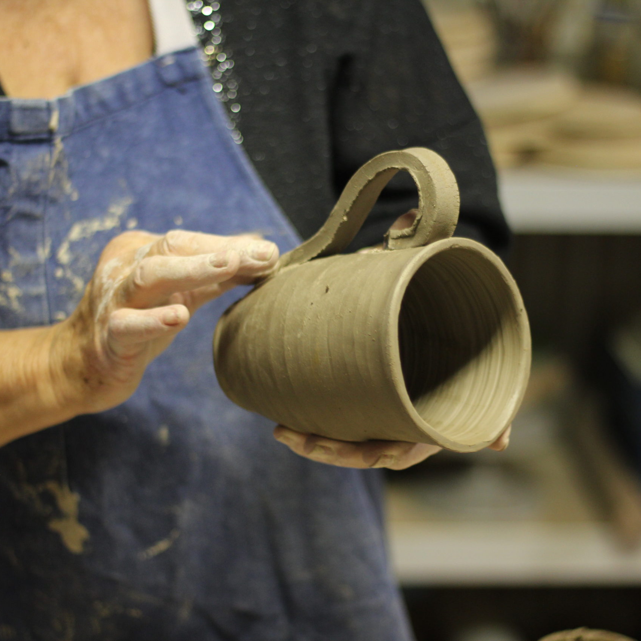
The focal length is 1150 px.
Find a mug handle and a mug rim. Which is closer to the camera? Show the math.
Mug handle: at (369, 191), depth ≈ 54.8 cm
Mug rim: at (398, 355), depth ≈ 49.8 cm
Compare the depths: 49.8 < 54.8
Closer to the camera: mug rim
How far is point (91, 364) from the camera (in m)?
0.575
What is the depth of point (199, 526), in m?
0.698
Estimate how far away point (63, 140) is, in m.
0.647
